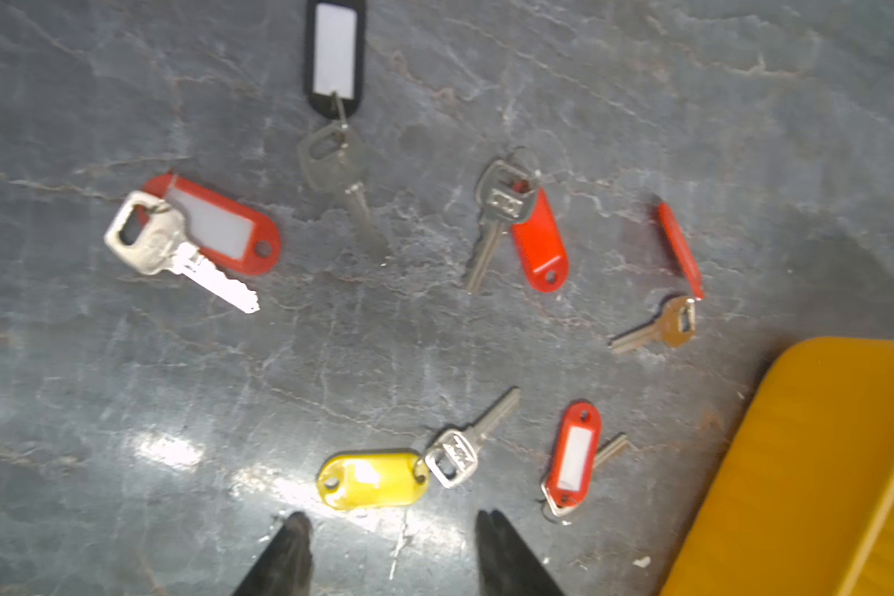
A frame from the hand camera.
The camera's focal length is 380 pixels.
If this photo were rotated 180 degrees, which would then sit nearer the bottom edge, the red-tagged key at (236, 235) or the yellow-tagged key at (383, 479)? The red-tagged key
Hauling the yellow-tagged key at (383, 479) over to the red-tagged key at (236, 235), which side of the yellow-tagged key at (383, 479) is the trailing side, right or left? Right
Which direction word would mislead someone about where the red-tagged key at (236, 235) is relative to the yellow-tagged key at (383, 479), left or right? Right
